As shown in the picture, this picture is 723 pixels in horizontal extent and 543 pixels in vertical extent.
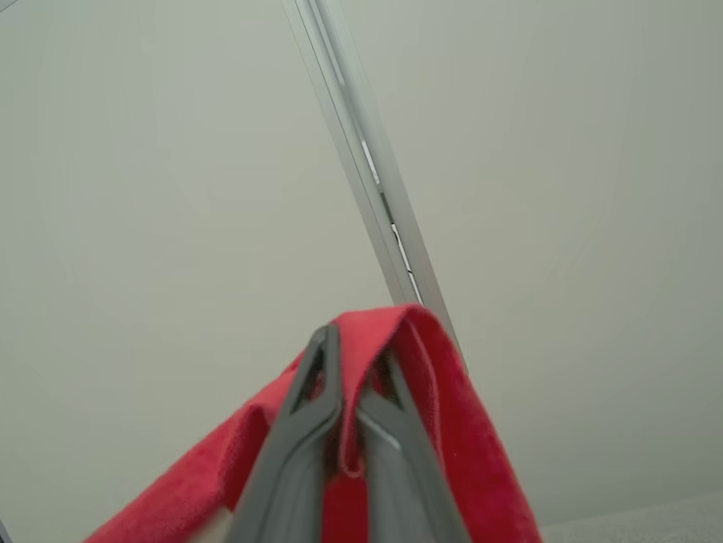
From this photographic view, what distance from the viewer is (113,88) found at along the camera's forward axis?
0.733m

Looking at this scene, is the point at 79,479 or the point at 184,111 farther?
the point at 79,479

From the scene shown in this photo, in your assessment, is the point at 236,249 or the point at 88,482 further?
the point at 88,482

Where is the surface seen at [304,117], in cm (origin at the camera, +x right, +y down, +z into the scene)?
(-8.1, -22.0, 68.0)

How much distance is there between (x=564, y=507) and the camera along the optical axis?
28.76 inches

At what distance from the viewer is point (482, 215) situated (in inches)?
26.43

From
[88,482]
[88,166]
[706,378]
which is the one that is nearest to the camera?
[706,378]

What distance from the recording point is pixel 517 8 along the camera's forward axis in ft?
1.983

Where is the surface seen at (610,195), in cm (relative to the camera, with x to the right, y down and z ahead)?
(32.0, -9.7, 62.7)

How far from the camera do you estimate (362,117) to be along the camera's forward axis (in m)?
0.675

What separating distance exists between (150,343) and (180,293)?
0.367 ft

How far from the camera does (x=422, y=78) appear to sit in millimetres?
650

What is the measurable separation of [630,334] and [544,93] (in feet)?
1.106

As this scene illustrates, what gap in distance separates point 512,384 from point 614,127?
1.224 ft

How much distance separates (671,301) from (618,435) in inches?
7.91

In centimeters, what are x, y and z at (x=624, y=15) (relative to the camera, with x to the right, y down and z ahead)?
(32.0, -31.2, 57.9)

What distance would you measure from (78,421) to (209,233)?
0.461 metres

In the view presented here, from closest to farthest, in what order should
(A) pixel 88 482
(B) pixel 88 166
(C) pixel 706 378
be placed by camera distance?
(C) pixel 706 378 < (B) pixel 88 166 < (A) pixel 88 482

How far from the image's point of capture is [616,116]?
606 millimetres

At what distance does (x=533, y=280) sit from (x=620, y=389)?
0.623 feet

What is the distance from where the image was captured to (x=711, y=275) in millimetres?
616

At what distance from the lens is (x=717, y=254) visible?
24.00 inches
